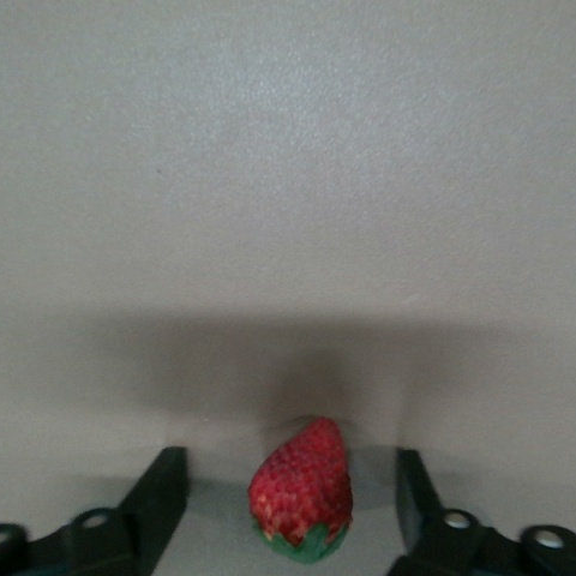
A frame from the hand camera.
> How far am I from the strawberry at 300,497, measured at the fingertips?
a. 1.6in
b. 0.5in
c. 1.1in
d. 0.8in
a
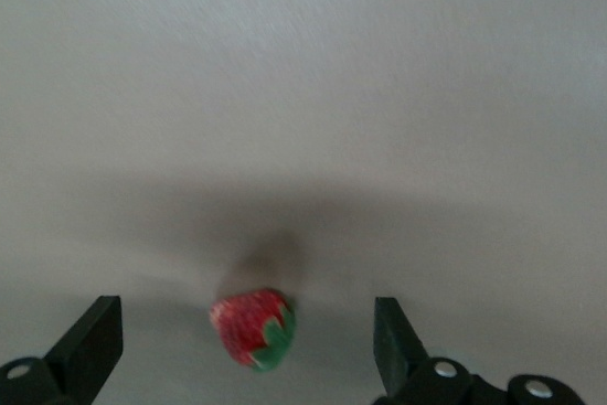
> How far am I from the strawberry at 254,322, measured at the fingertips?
0.4in
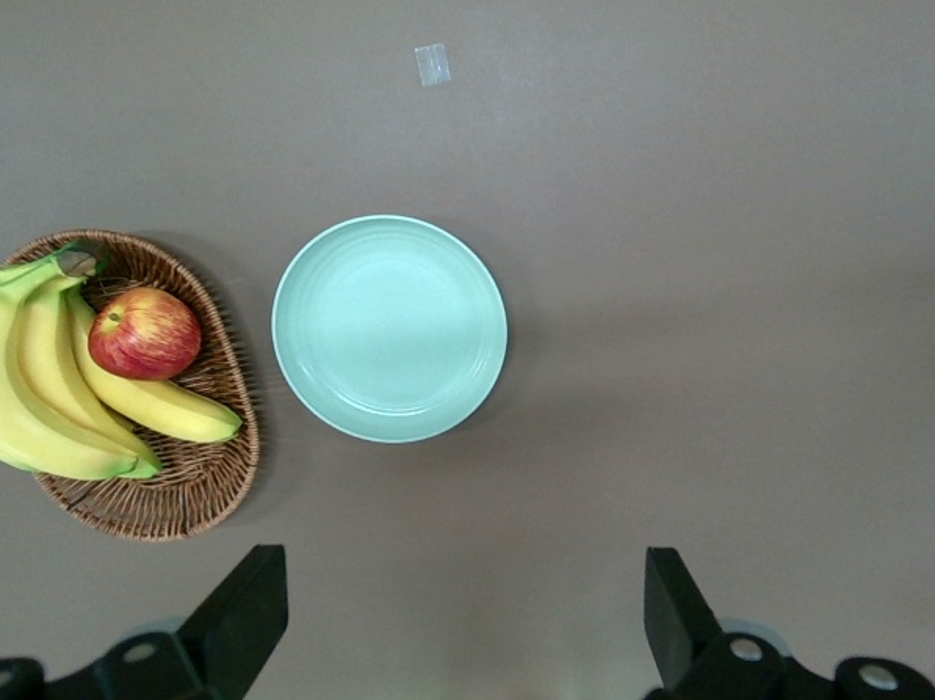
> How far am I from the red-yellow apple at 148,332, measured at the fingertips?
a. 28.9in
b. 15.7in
b
